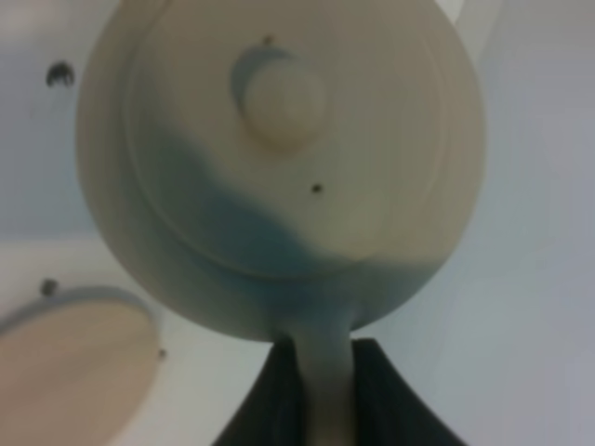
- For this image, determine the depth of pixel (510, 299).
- Maybe 0.422 metres.
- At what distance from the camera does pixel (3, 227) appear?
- 0.209 metres, roughly.
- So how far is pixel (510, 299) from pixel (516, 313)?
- It's about 0.011 metres.
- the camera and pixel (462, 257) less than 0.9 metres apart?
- yes
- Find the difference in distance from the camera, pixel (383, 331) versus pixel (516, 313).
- 0.074 metres behind.
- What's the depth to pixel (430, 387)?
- Estimated at 0.480 metres.
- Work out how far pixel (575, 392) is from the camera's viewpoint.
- The depth is 0.431 metres.
